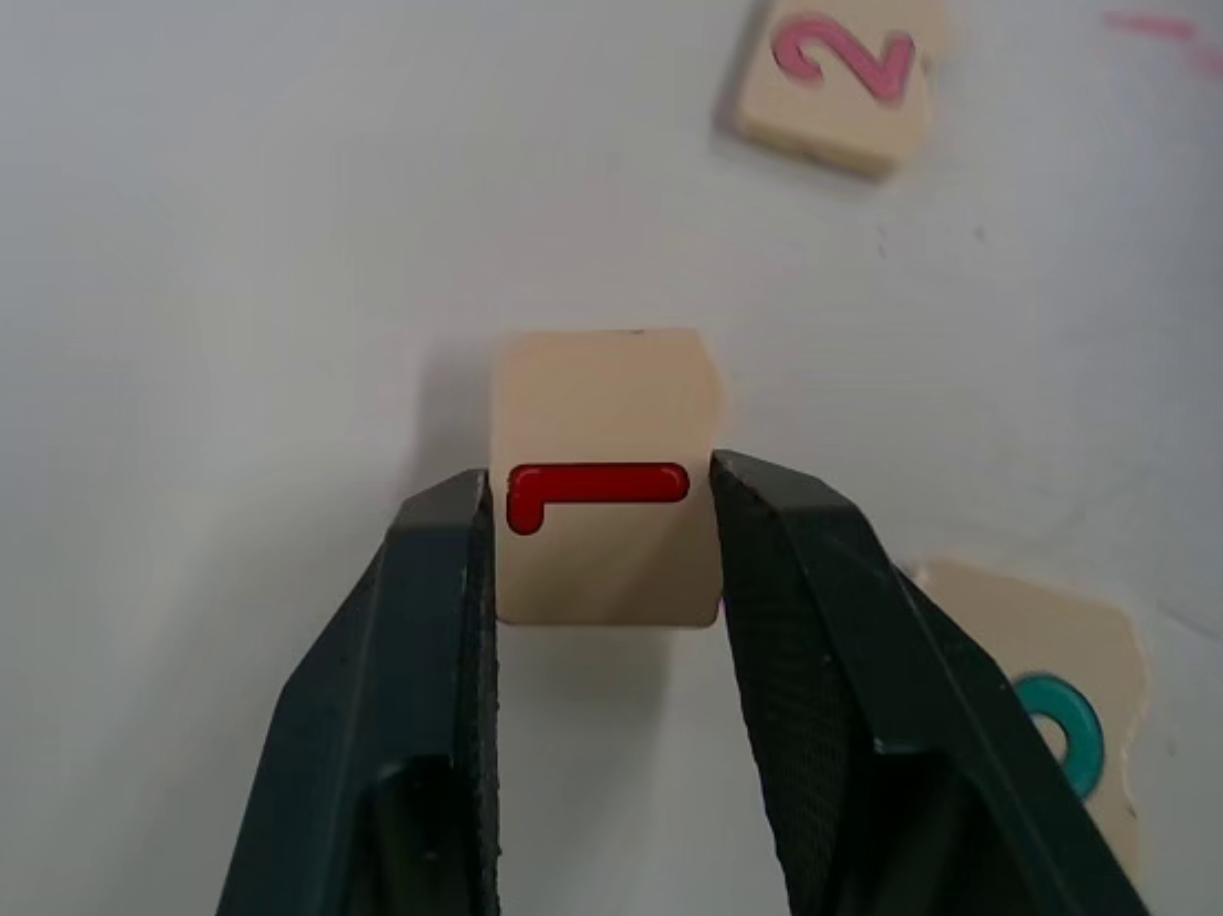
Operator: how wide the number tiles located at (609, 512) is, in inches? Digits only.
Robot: 1.0
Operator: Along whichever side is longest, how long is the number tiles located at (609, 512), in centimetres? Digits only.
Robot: 3.5
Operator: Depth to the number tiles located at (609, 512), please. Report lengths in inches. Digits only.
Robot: 3.9
